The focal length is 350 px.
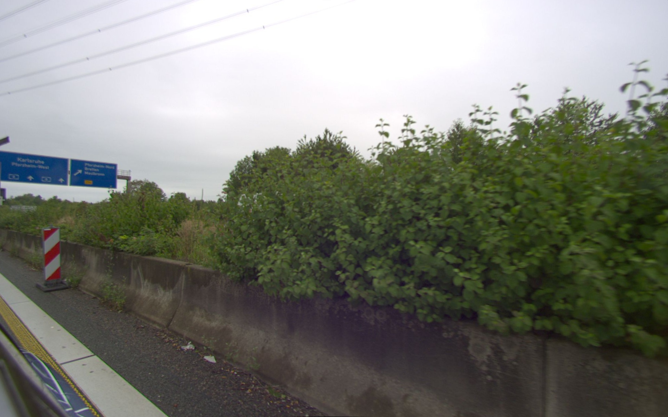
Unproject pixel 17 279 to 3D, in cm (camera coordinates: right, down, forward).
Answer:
(-714, 162, 796)

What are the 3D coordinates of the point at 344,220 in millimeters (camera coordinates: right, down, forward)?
(116, 96, 2568)

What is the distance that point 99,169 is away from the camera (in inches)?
2304

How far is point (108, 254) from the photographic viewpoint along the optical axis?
248 inches

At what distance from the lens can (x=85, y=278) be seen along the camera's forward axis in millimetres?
6748

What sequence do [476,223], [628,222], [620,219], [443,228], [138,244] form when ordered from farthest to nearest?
[138,244], [443,228], [476,223], [628,222], [620,219]

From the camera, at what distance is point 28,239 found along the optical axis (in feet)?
37.6

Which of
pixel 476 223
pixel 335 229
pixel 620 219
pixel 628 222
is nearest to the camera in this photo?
pixel 620 219

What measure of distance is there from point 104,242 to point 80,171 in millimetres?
62322

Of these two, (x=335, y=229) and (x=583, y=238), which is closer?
(x=583, y=238)

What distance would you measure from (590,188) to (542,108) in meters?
0.58

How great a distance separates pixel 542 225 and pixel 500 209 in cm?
29

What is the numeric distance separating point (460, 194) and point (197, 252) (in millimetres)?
4586

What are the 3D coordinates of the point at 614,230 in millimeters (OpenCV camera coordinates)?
(1332, 107, 1617)

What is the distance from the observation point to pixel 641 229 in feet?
5.61

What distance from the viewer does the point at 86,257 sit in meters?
7.09

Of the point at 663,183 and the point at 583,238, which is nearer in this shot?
the point at 663,183

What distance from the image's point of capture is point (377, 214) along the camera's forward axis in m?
2.66

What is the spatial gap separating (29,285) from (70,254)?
1081 mm

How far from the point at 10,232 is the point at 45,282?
32.4ft

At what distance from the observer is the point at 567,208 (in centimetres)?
178

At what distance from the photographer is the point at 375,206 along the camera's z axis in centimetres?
284

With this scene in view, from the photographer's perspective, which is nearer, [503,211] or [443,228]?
[503,211]
